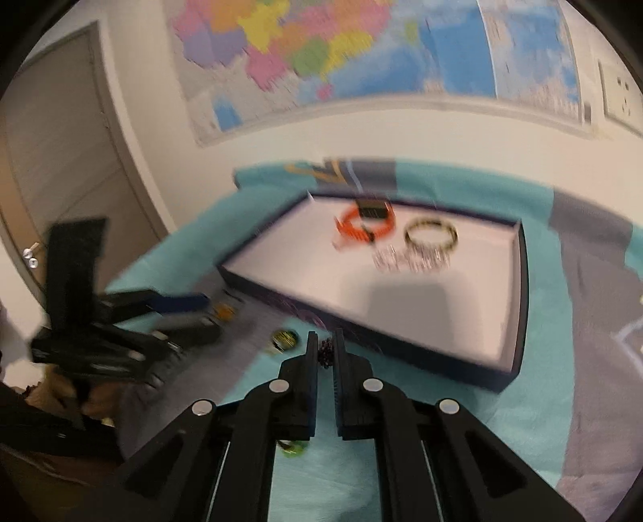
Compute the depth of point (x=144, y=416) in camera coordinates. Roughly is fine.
Estimated at 0.16 m.

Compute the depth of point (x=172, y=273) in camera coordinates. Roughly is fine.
Estimated at 0.34 m.

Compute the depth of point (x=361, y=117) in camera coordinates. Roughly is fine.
Estimated at 0.34 m.

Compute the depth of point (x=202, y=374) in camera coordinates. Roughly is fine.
Estimated at 0.19 m.

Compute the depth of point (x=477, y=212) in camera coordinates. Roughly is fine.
Estimated at 0.23 m.

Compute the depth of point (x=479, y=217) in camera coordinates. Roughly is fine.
Estimated at 0.23 m.

